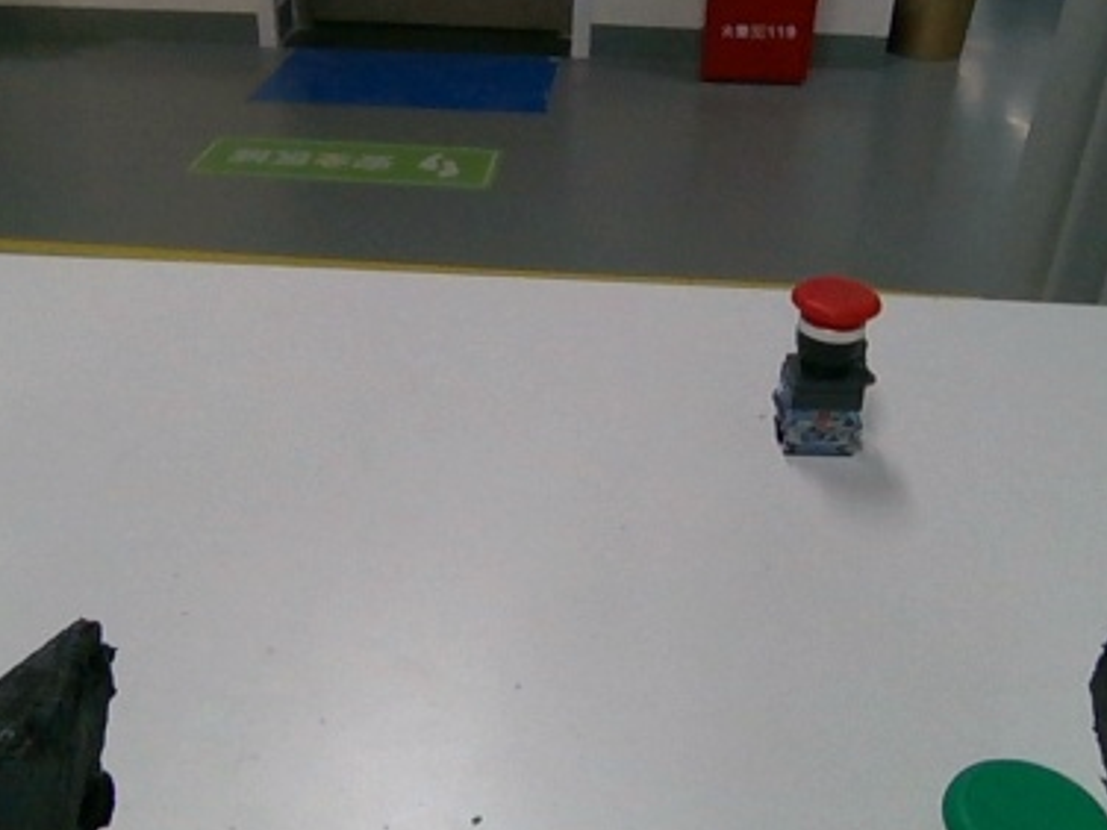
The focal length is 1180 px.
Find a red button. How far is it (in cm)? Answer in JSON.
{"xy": [831, 301], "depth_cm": 49.3}
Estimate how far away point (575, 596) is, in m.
0.445
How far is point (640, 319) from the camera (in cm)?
63.6
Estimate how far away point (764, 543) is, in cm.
47.1
